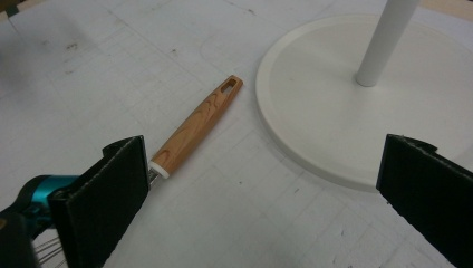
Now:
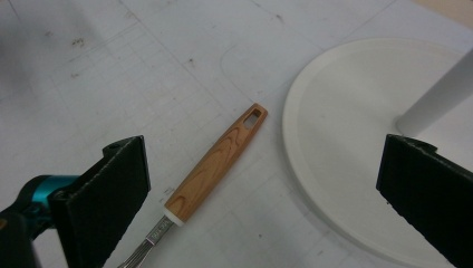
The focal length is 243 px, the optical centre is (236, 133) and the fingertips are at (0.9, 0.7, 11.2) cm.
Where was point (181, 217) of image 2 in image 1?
[166, 168]
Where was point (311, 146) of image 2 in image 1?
[282, 103]
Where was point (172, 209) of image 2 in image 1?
[158, 161]
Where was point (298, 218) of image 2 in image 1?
[275, 164]
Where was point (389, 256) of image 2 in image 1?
[357, 182]
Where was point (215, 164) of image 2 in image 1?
[196, 123]
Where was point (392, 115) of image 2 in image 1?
[350, 72]
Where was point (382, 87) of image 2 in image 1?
[340, 52]
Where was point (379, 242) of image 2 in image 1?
[347, 172]
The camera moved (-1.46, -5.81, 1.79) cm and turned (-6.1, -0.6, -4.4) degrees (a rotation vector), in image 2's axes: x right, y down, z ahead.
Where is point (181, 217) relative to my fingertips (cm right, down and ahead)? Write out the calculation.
Same point in image 1: (166, 168)
Lens distortion: small
Corrected for the turn = (166, 168) rotated by (6.1, 0.6, 4.4) degrees = (168, 137)
Parallax in y = 137 − 217 = -80 px
Pixels from centre = 137 − 133 = 4 px
Depth = (focal length × move down − pixels from centre × move ahead) / parallax = (243 × (-5.81) − 4 × 1.79) / (-80) = (-1411.83 − 7.16) / (-80) = -1418.99 / (-80) = 17.7 cm
Right of the camera = (x − centre x) × depth / focal length = (181 − 236) × 17.7 / 243 = -4.0 cm
Down from the camera = (y − centre y) × depth / focal length = (217 − 133) × 17.7 / 243 = 6.1 cm
Offset = (right, down, depth) − fingertips = (-4.0, 6.1, 17.7) − (0.9, 0.7, 11.2) = (-4.9, 5.4, 6.5) cm
Between the fingers? no
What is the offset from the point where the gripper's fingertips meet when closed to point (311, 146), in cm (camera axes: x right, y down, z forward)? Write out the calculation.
Same point in image 1: (282, 103)
Lens distortion: small
Corrected for the turn = (282, 103) rotated by (6.1, 0.6, 4.4) degrees = (289, 80)
Parallax in y = 80 − 146 = -66 px
Pixels from centre = 80 − 133 = -53 px
Depth = (focal length × move down − pixels from centre × move ahead) / parallax = (243 × (-5.81) − (-53) × 1.79) / (-66) = (-1411.83 − (-94.87)) / (-66) = -1316.96 / (-66) = 20.0 cm
Right of the camera = (x − centre x) × depth / focal length = (311 − 236) × 20.0 / 243 = 6.2 cm
Down from the camera = (y − centre y) × depth / focal length = (146 − 133) × 20.0 / 243 = 1.1 cm
Offset = (right, down, depth) − fingertips = (6.2, 1.1, 20.0) − (0.9, 0.7, 11.2) = (5.3, 0.4, 8.8) cm
Between the fingers? no
